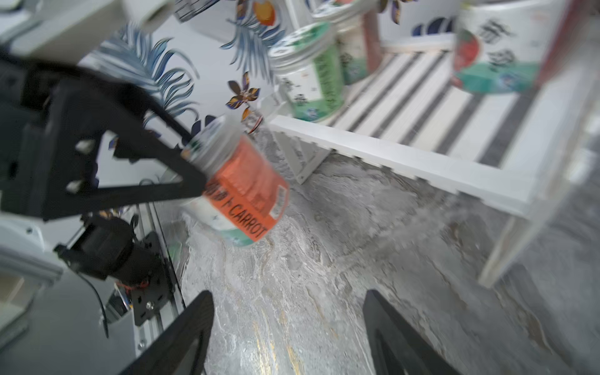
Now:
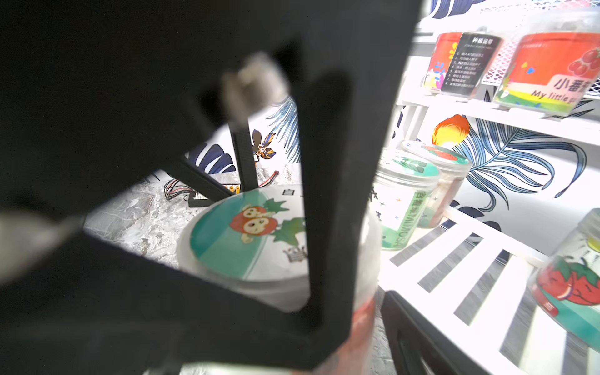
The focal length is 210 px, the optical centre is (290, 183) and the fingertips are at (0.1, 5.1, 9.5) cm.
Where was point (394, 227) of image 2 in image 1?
[318, 97]
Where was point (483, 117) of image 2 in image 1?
out of view
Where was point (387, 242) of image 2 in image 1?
[322, 112]
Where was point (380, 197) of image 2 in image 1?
[294, 82]
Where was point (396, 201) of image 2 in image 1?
[305, 77]
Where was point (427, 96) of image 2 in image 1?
out of view
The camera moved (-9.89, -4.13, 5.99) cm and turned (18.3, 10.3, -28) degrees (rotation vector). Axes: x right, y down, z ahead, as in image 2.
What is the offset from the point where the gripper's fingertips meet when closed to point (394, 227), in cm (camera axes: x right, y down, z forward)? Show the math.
In image 1: (318, 97)
Lens distortion: small
With the camera's turn undone = (318, 97) rotated by (-18.3, -10.3, 28) degrees = (299, 179)
Disparity in x = 299 - 394 = -95 px
Pixels from centre = 299 - 290 = 9 px
Depth = (focal length * move right - pixels from centre * move ahead) / disparity = (210 * (-9.89) - 9 * 5.99) / (-95) = (-2076.9 - 53.91) / (-95) = -2130.81 / (-95) = 22.4 cm
Right of the camera ~ 11.2 cm
Down from the camera ~ 4.3 cm
From the fingertips = (right, down, depth) - fingertips = (11.2, 4.3, 22.4) - (0.1, 5.1, 9.5) = (11.1, -0.8, 12.9) cm
If I closed now, would that point be between the fingertips? no
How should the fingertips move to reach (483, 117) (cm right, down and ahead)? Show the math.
In image 1: out of view, so can't triangulate
Depth by eye ~ 20.0 cm
Right of the camera ~ 18.5 cm
Down from the camera ~ -5.8 cm
From the fingertips = (right, down, depth) - fingertips = (18.5, -5.8, 20.0) - (0.1, 5.1, 9.5) = (18.4, -10.9, 10.5) cm
If I closed now, would that point be between the fingertips? no
